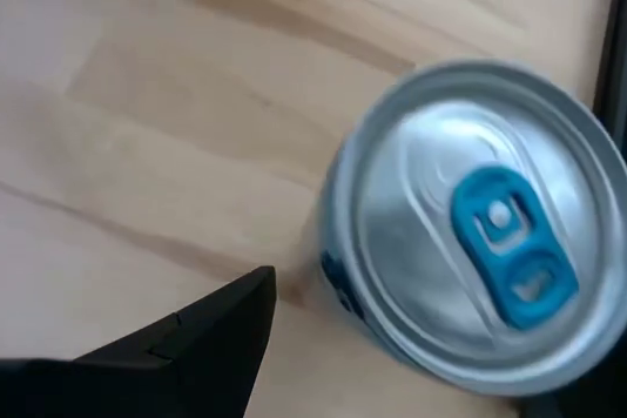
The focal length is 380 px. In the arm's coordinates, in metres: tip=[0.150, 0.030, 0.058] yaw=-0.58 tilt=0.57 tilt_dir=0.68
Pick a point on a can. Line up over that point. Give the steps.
Can: pixel (483, 224)
Spot straight below the gripper: (397, 277)
Offset right in the image ≈ -0.001 m
Offset up in the image ≈ 0.007 m
Image right, in the arm's axes = (cos(yaw), sin(yaw)) = (cos(-0.58), sin(-0.58)) = (0.836, -0.548)
Image up, in the arm's axes = (-sin(yaw), cos(yaw)) = (0.548, 0.836)
Move = offset right * image right + offset up * image up = -0.001 * (0.836, -0.548) + 0.007 * (0.548, 0.836) = (0.003, 0.006) m
Target = tip + move = (0.150, 0.030) + (0.003, 0.006) = (0.153, 0.036) m
Length of the move = sqrt(0.003^2 + 0.006^2) = 0.007 m
Lined up to begin with (within 0.02 m)? 0.007 < 0.02, so yes
